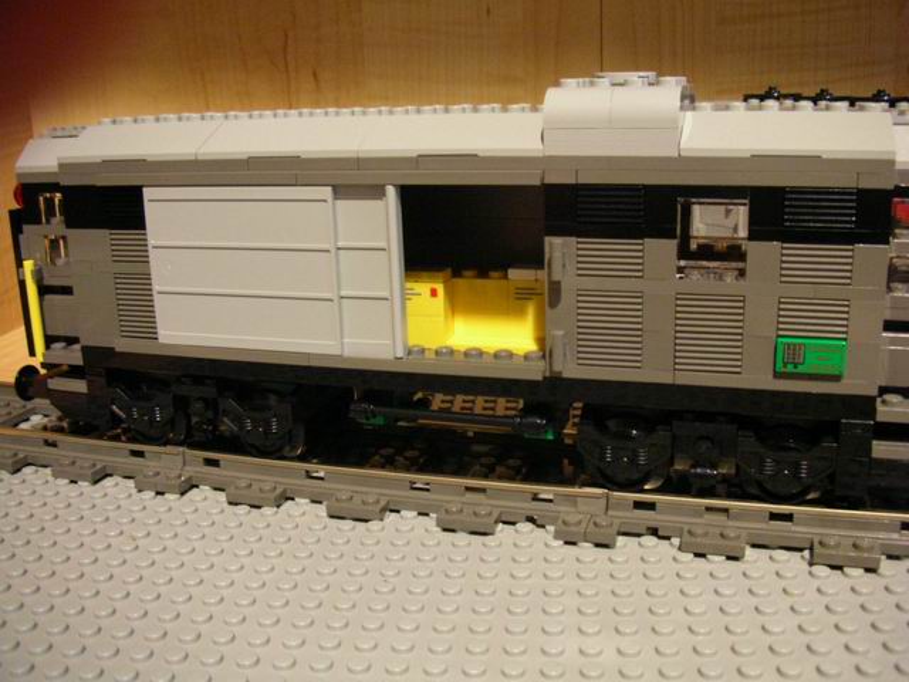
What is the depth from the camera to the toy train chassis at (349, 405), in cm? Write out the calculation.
Edge pixels: (51, 400), (869, 452)
True size parallel to the image plane ≈ 24.3 cm
Size in the image = √((869 − 51)² + (452 − 400)²) = 820 px
Focal length ≈ 920 px
Depth = focal length × true size / size in the image = 920 × 24.3 / 820 = 27.3 cm
